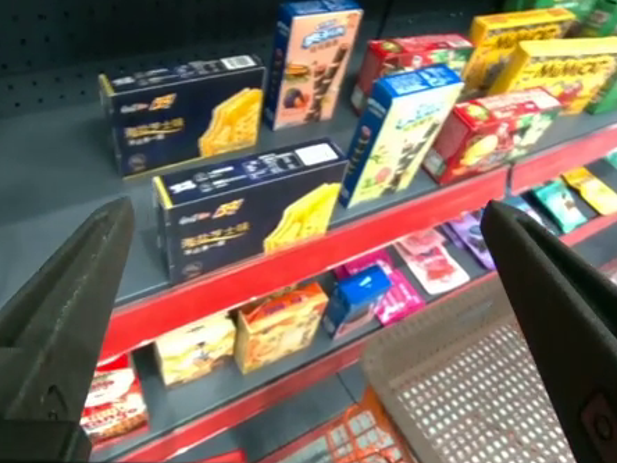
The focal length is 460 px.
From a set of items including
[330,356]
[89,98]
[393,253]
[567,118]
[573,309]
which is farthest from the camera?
[393,253]

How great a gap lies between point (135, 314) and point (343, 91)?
0.442 meters

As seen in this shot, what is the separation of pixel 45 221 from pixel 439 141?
17.23 inches

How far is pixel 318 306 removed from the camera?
0.768 metres

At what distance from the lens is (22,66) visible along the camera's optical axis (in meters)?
0.499

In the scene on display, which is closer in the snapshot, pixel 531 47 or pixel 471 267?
pixel 531 47

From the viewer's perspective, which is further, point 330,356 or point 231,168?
point 330,356

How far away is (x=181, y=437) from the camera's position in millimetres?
768

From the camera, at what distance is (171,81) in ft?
1.438

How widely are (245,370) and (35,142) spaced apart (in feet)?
1.744

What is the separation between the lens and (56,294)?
0.265 feet

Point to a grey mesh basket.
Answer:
(462, 387)

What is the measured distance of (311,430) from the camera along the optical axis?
1.309m

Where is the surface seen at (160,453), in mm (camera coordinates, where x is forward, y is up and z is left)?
(756, -379, 254)

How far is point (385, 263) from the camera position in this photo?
1052 millimetres

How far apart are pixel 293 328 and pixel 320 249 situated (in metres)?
0.341

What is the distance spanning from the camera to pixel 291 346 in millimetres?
858

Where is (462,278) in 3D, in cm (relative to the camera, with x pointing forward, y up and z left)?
(108.7, -11.1, -35.3)
